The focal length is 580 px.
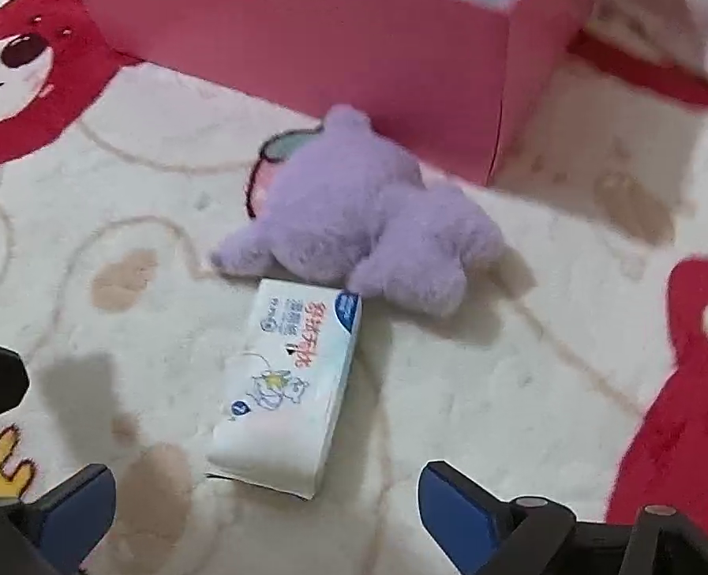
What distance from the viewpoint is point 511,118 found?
10.18 inches

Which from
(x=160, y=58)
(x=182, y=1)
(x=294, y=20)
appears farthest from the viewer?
(x=160, y=58)

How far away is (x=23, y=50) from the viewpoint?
375 millimetres

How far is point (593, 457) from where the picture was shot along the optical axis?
8.15 inches

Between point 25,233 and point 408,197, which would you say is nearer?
point 408,197

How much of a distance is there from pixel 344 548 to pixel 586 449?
0.099 meters

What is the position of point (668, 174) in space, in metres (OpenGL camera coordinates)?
(0.168, 0.062, -0.277)

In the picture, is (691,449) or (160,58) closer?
(691,449)

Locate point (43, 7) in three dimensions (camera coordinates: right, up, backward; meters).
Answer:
(-0.249, 0.244, -0.406)

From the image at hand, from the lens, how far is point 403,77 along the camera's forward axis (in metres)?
0.247

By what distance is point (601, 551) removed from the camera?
0.264ft

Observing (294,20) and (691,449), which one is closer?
(691,449)

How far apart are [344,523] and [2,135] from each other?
32.0 cm

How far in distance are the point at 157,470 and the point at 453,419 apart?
0.383 feet

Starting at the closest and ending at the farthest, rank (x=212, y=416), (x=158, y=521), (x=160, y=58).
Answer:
(x=158, y=521)
(x=212, y=416)
(x=160, y=58)

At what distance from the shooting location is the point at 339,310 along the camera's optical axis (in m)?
0.229

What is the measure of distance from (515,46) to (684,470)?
176 mm

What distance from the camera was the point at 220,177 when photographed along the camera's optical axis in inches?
11.62

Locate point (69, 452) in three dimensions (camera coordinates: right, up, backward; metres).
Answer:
(-0.117, -0.068, -0.217)

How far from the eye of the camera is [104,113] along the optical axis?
0.330 m

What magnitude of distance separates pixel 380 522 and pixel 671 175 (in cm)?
22.7

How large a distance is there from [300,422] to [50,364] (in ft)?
0.403

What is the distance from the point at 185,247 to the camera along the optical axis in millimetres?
272
